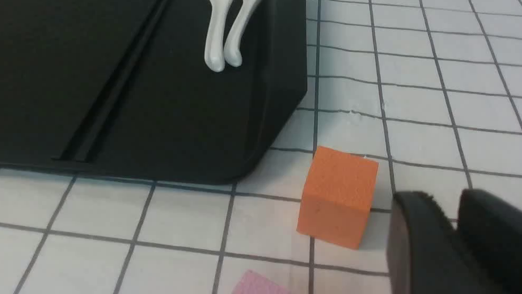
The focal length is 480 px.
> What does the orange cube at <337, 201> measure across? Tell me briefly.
Edge to edge, the orange cube at <337, 201> spans 1.3 in.
